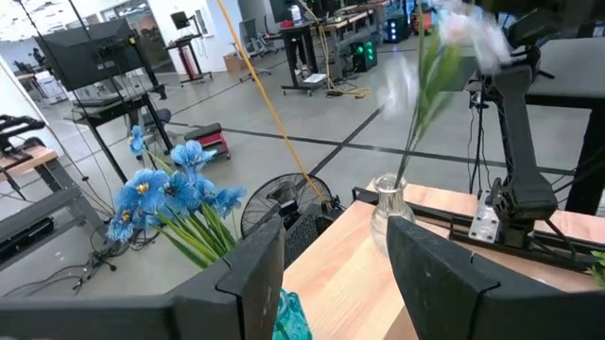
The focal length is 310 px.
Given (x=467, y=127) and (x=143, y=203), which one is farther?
(x=467, y=127)

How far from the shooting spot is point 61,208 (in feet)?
7.043

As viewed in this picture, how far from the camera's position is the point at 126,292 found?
1.920 m

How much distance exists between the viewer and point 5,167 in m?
1.896

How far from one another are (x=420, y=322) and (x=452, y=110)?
3.459m

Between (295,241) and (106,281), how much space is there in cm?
161.7

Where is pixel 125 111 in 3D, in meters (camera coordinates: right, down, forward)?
(-1.399, -0.476, 2.364)

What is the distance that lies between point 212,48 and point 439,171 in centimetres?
513.0

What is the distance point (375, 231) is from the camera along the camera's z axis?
51.6 centimetres

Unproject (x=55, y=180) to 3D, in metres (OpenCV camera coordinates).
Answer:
(-1.844, 0.058, 2.235)

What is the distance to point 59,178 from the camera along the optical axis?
2.149 meters

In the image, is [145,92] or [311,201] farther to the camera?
[145,92]

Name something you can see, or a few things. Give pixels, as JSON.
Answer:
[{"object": "clear glass vase", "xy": [392, 202]}]

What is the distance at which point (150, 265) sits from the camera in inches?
81.96

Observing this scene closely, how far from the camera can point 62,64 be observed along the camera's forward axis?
6.548 feet

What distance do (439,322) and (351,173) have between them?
2.495 metres

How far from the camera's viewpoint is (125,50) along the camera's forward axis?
7.103 feet

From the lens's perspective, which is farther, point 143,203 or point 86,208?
point 86,208
